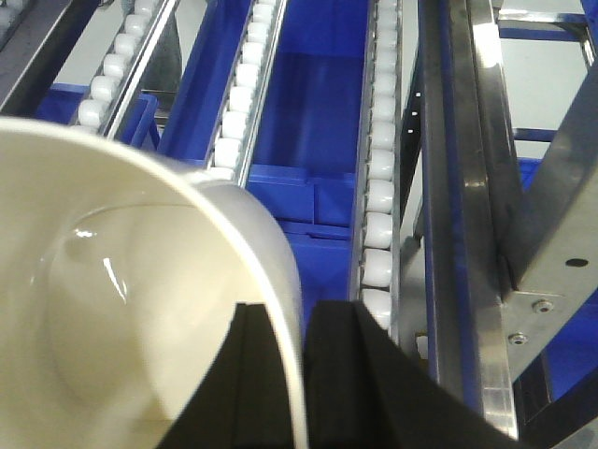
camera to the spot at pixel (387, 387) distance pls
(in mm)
76 millimeters
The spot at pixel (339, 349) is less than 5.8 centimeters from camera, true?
nope
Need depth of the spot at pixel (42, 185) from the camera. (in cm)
13.3 centimeters
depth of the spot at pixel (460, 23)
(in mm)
505 millimeters
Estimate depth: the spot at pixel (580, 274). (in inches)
11.6 inches
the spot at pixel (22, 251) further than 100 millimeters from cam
yep
